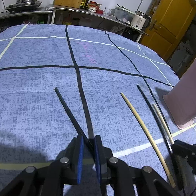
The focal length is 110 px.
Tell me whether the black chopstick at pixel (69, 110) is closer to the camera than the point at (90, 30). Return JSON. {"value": true}
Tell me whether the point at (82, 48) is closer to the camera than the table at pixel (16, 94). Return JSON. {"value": false}
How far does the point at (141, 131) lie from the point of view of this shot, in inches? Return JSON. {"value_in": 6.2}
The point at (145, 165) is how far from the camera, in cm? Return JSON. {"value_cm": 12.4}
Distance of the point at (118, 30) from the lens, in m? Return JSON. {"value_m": 1.296}
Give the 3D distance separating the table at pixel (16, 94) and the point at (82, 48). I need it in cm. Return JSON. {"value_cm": 19.5}
